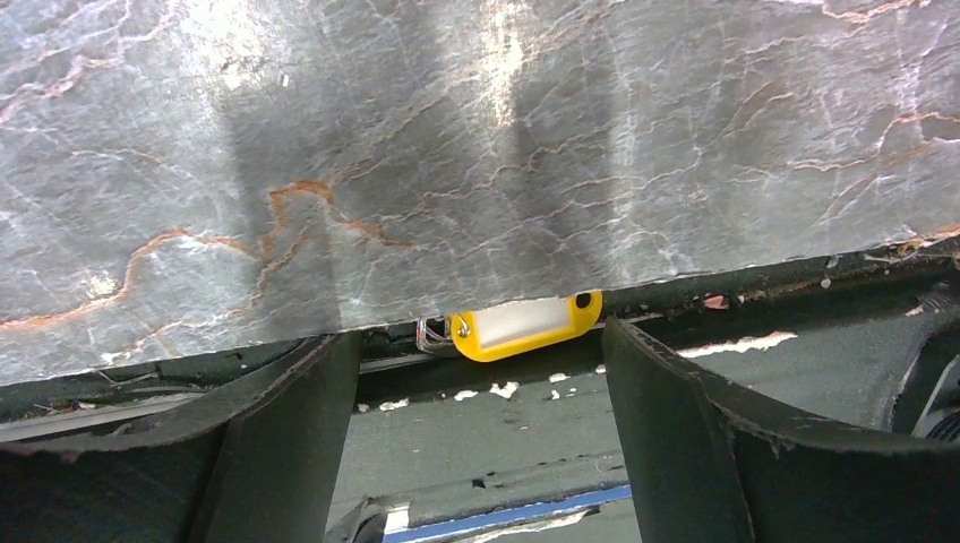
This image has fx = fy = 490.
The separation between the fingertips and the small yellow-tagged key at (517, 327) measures 0.012 meters.
